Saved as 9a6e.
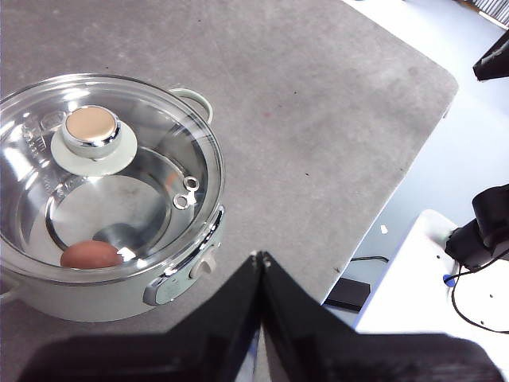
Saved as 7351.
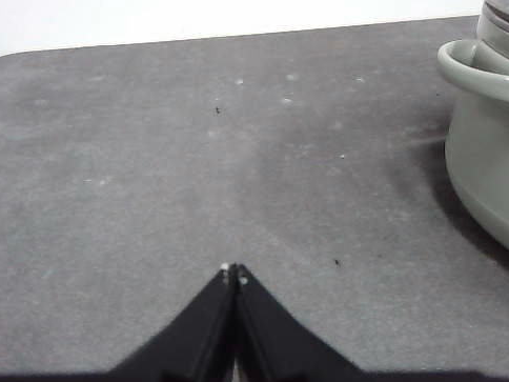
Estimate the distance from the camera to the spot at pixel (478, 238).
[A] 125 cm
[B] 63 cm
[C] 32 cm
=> C
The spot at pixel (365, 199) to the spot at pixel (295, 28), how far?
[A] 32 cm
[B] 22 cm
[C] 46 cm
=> C
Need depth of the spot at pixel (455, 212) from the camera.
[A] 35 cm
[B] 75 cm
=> A
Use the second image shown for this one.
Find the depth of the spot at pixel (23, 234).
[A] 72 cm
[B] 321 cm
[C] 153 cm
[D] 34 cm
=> D
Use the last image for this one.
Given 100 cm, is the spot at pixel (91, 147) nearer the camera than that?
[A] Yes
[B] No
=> A
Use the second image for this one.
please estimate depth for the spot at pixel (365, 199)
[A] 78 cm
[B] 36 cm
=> B
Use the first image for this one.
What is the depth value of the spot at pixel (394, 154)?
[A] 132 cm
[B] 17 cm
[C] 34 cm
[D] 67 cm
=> D
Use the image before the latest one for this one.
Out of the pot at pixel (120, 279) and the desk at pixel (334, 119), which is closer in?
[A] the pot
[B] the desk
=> A
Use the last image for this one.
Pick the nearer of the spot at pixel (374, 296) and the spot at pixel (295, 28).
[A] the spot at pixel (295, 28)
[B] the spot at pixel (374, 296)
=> B
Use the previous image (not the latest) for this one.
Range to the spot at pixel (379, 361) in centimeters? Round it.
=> 5 cm
